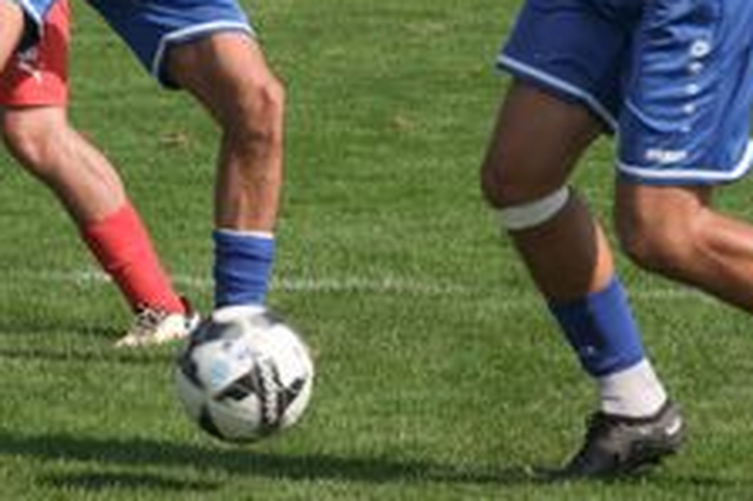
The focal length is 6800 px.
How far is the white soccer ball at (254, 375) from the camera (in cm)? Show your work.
Edge pixels: (175, 375), (315, 375)
Real size ≈ 27.9 cm
Apparent size = 315 - 175 = 140 px
Depth = focal length × real size / apparent size = 6800 × 27.9 / 140 = 1355.1 cm
